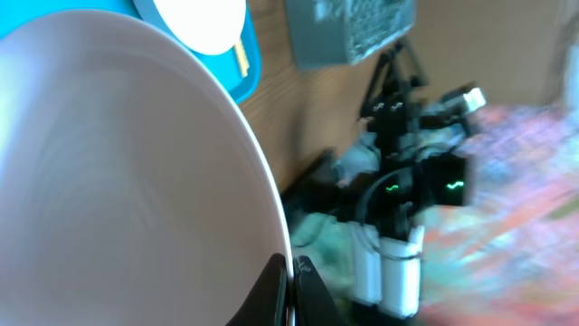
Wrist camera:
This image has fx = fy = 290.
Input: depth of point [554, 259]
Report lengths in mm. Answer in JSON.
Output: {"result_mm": 933}
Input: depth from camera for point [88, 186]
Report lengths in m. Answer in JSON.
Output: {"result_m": 0.128}
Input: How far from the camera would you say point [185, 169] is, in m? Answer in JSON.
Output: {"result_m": 0.117}
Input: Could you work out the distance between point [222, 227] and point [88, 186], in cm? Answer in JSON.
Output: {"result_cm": 6.6}
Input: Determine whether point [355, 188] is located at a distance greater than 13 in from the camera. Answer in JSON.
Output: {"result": true}
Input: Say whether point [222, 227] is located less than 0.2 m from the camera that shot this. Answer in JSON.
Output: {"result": true}
